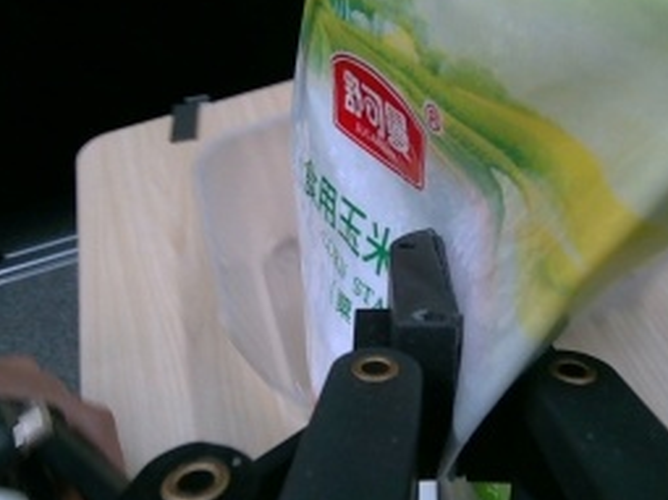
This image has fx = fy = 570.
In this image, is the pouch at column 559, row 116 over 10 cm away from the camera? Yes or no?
No
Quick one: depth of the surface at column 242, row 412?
31.6 cm.
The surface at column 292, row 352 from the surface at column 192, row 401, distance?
About 6.0 cm, straight-line.
